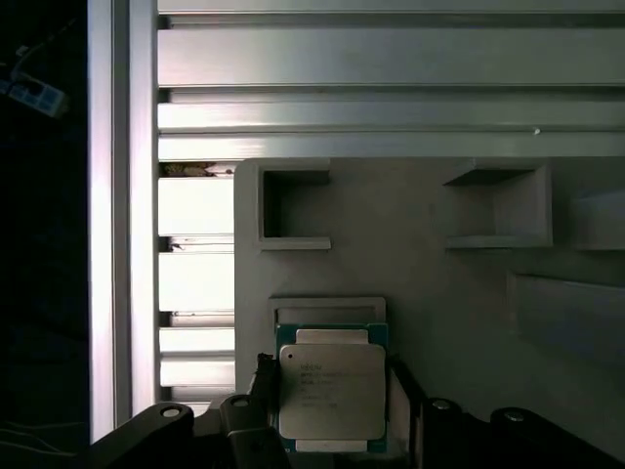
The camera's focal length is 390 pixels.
For this image, is the camera closer to the spot at pixel (123, 113) or not, when compared with the cpu @ (332, 405)? True or false? Answer: False
Which is nearer in depth, the spot at pixel (509, 238) or the spot at pixel (360, 69)? Answer: spot at pixel (509, 238)
quick q: the spot at pixel (501, 287) under 48 cm from the cam? True or false? Answer: True
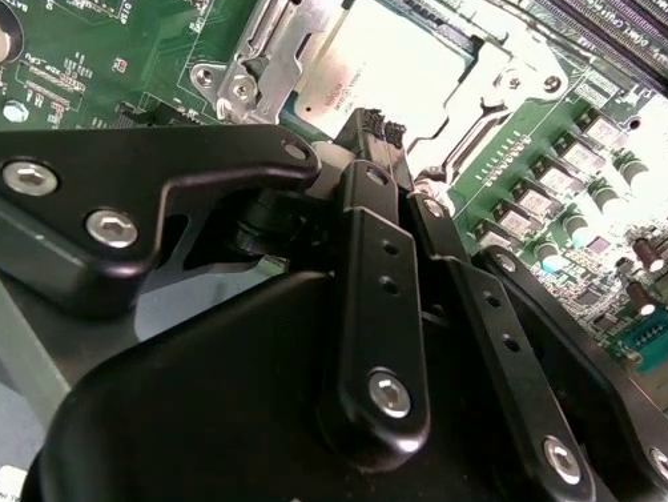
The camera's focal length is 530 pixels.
For this image, is the camera closer to the thin square silver-grey cpu @ (366, 61) or not, when compared with the spot at pixel (536, 253)? True or false? Answer: True
Which is nearer in depth, the spot at pixel (434, 470) or the green motherboard @ (108, 16)? Answer: spot at pixel (434, 470)
quick q: the spot at pixel (373, 402) under 12 cm from the cam? True or false? Answer: True
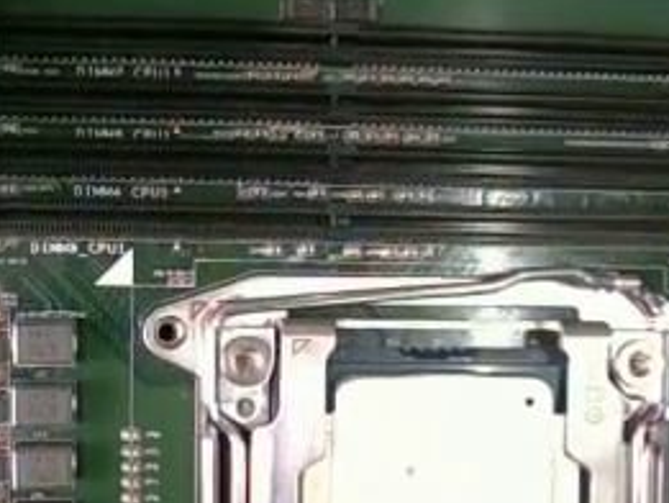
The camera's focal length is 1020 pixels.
quick q: the cpu @ (444, 491) under 30 cm from the cam? True or false? Answer: True
